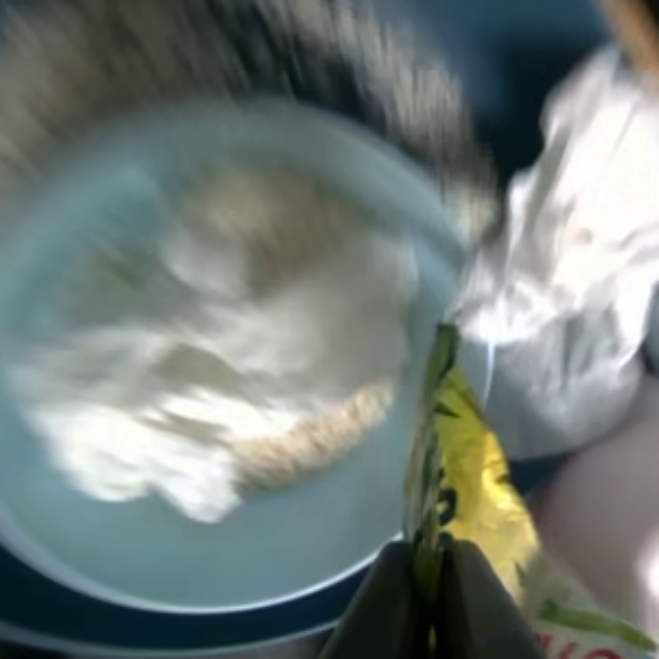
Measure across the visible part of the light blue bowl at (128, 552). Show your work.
Real size ≈ 12.4 cm
Opposite edges: (124, 602), (240, 103)
Size in the image = sqrt((240 - 124)^2 + (602 - 103)^2) = 512 px
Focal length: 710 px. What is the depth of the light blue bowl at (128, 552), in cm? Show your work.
Depth = focal length * real size / size in the image = 710 * 12.4 / 512 = 17.2 cm
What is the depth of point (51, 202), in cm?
17.1
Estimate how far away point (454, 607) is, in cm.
7.4
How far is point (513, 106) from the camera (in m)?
0.196
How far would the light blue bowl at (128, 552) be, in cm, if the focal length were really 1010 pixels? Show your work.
Depth = focal length * real size / size in the image = 1010 * 12.4 / 512 = 24.5 cm
